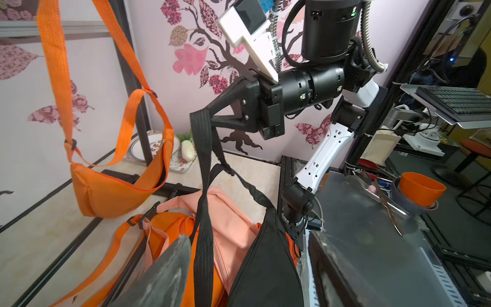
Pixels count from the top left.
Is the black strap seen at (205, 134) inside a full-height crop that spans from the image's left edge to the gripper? Yes.
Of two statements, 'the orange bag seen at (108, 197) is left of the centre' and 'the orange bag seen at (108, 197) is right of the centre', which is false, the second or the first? The second.
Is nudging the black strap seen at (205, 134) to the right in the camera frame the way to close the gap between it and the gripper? Yes.
